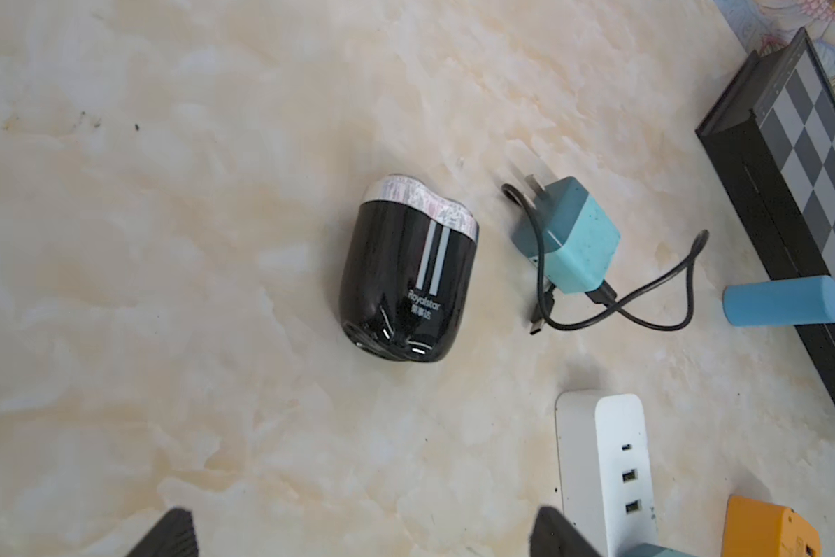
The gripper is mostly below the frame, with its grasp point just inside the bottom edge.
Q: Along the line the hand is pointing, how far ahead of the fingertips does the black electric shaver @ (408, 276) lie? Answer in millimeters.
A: 102
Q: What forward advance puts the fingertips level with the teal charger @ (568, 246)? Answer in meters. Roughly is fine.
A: 0.15
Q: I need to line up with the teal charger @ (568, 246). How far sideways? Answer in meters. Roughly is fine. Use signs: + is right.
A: 0.10
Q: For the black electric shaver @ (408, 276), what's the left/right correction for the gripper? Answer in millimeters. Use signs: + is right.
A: 17
